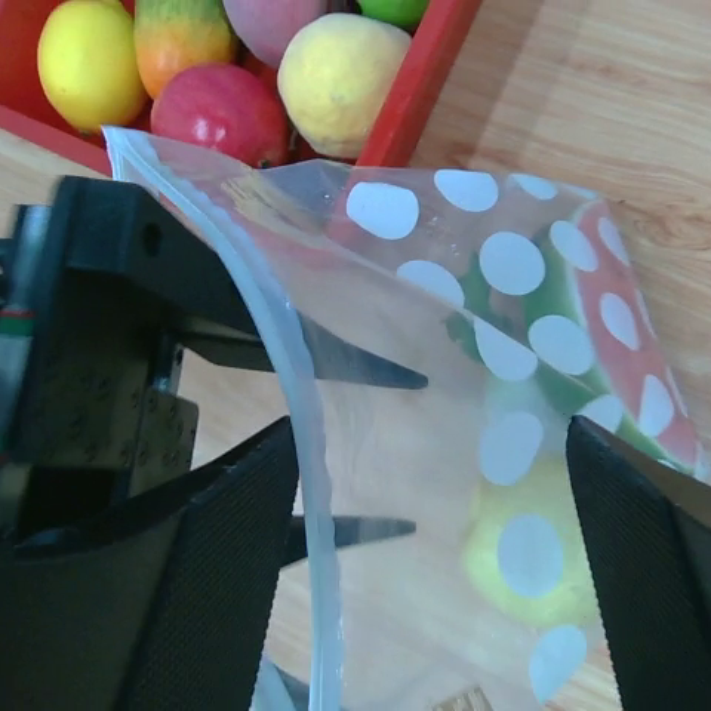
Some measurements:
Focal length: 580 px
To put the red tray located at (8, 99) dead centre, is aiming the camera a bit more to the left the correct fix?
yes
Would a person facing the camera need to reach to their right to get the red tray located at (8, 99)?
yes
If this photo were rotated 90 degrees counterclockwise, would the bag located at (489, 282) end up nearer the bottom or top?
top
